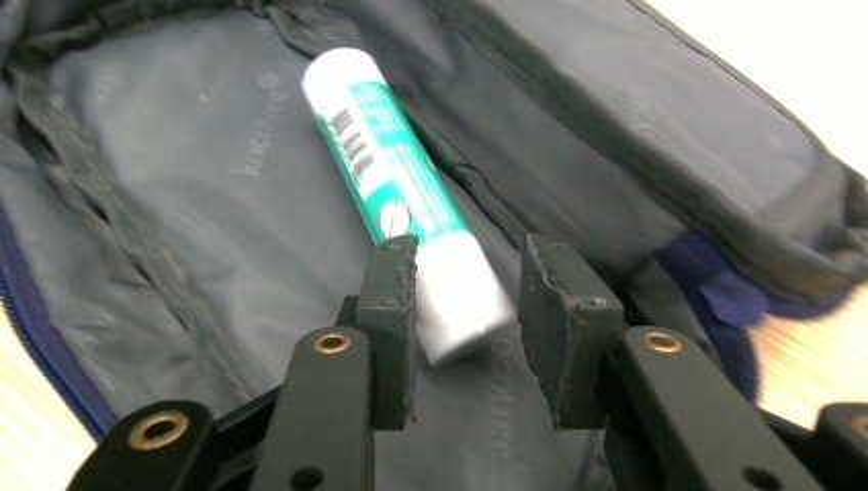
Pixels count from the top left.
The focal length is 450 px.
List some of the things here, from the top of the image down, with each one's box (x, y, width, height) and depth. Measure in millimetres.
- gray fabric bag: [0, 0, 868, 491]; 130 mm
- white and green tube: [303, 49, 213, 317]; 117 mm

